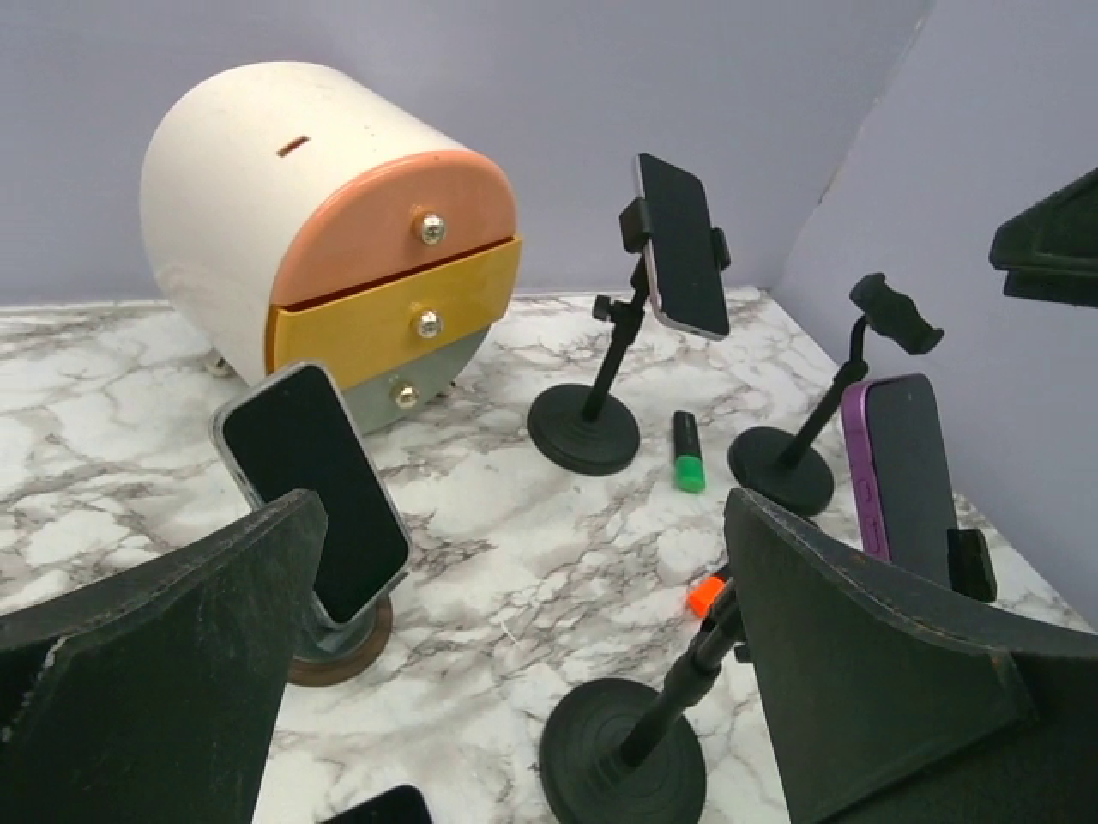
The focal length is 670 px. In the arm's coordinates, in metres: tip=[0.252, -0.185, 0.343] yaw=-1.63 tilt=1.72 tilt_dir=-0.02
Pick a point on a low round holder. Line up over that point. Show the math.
Low round holder: at (335, 639)
Going straight down, the gripper lands: below the picture
Gap right in the picture ≈ -0.056 m
Gap up in the picture ≈ 0.112 m
Picture right, in the arm's axes = (cos(yaw), sin(yaw)) = (cos(-1.63), sin(-1.63)) = (-0.059, -0.998)
Picture up, in the arm's axes = (-sin(yaw), cos(yaw)) = (0.998, -0.059)
Move = gap right · picture right + gap up · picture up = -0.056 · (-0.059, -0.998) + 0.112 · (0.998, -0.059) = (0.115, 0.049) m
Target = tip + move = (0.252, -0.185) + (0.115, 0.049) = (0.367, -0.136) m
Length of the move = √(0.115² + 0.049²) = 0.125 m
Lined up to begin with (within 0.02 m)? 0.125 ≥ 0.02, so no
